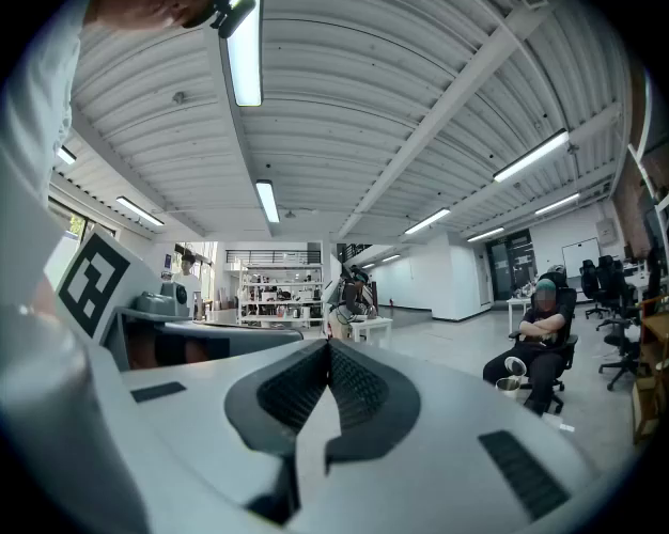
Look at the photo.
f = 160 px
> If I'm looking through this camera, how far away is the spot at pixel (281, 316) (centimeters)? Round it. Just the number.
357
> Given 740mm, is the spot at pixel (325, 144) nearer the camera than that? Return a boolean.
False
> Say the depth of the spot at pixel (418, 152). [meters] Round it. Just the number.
1.47
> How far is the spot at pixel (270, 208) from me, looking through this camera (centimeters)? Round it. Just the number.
231
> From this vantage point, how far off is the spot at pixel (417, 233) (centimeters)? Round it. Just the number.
432
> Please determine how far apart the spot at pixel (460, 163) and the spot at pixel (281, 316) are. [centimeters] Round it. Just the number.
448
